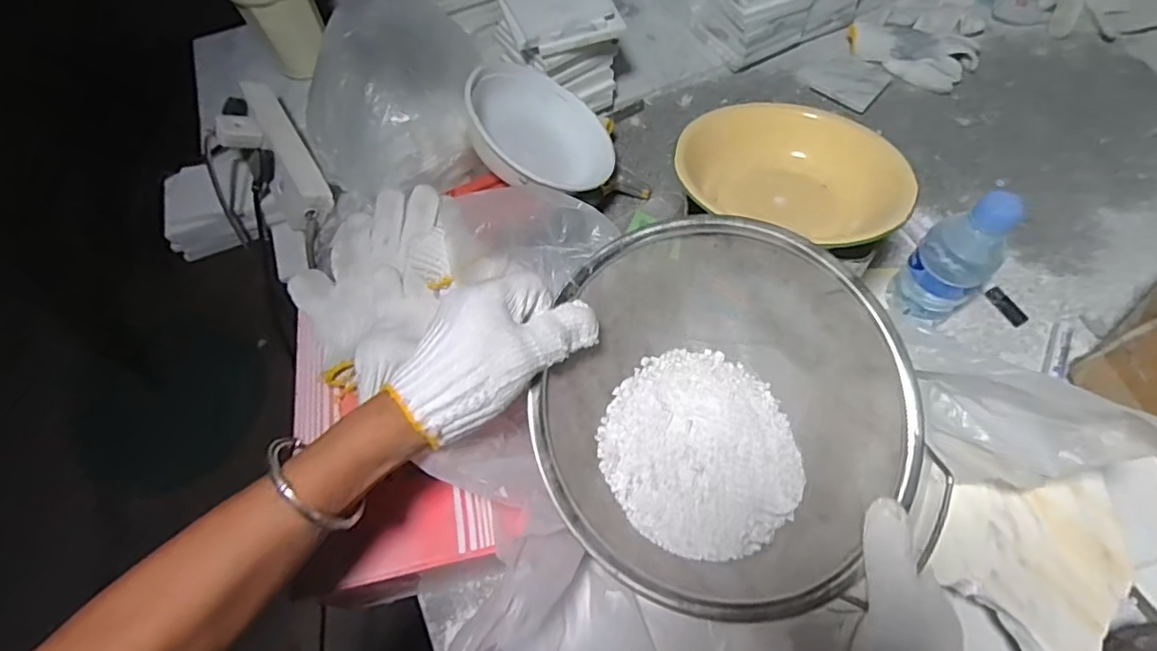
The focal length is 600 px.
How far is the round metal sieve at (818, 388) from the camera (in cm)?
39.5
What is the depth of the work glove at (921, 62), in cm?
78.2
